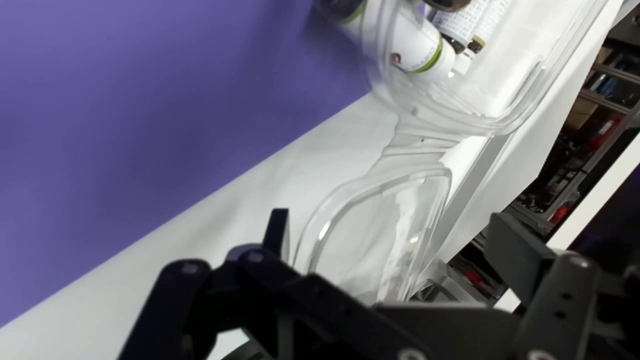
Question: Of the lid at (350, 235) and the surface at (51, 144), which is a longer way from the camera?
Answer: The lid at (350, 235) is the farther one.

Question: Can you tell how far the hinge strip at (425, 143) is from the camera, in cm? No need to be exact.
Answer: About 30 centimetres.

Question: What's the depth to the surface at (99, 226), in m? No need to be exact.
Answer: Maybe 0.15 metres.

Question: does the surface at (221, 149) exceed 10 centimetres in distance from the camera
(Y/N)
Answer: Y.

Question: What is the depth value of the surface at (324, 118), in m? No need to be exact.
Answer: The depth is 0.20 metres.

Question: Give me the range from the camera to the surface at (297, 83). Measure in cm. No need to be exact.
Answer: Depth: 18 centimetres.

